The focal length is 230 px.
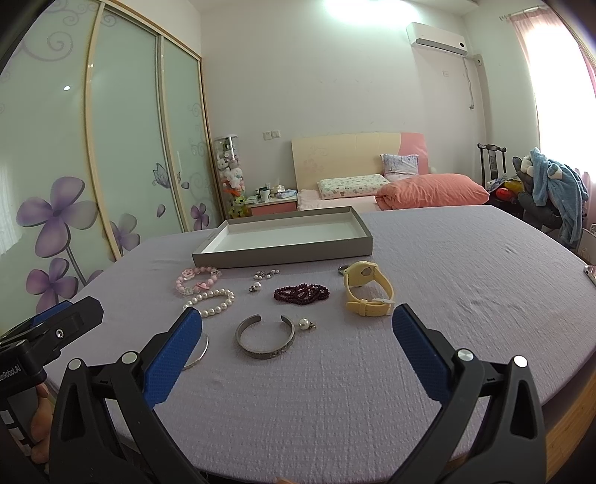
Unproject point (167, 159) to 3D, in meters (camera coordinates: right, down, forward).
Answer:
(-1.005, -0.635, 1.487)

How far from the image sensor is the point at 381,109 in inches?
81.56

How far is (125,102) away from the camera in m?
0.951

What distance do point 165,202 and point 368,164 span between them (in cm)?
194.2

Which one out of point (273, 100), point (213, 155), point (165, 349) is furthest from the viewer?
point (213, 155)

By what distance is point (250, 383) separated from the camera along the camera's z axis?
0.182m

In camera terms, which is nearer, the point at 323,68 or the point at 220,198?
the point at 323,68

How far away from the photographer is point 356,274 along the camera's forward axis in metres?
0.288

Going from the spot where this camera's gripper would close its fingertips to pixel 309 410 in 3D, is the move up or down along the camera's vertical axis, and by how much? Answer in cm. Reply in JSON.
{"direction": "down", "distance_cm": 10.2}

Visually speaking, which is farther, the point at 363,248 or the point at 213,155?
the point at 213,155

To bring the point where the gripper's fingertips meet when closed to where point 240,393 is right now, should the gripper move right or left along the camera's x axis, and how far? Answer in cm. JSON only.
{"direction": "left", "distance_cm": 5.3}

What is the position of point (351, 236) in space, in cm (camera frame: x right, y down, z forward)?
(11.0, -1.1, 46.0)

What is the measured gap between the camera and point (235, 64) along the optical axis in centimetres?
191.1

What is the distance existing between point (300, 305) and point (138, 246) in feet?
2.007

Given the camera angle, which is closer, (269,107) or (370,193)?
(370,193)

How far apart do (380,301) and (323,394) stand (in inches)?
4.72

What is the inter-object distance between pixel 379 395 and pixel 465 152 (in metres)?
3.144

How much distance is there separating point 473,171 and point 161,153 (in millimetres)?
3428

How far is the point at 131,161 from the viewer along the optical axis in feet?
3.594

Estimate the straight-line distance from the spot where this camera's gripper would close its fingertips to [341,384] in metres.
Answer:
0.105

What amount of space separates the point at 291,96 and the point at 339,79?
1.836 ft

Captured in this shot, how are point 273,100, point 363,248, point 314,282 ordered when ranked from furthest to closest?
1. point 273,100
2. point 363,248
3. point 314,282

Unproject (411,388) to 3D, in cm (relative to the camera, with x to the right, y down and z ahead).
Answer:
(9.8, 12.6, 14.9)

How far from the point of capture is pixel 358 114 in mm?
2111

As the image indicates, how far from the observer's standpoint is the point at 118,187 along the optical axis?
0.989 metres

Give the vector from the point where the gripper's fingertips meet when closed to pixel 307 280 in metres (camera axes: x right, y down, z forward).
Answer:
(0.013, 0.021, 0.209)

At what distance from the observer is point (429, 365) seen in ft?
0.216
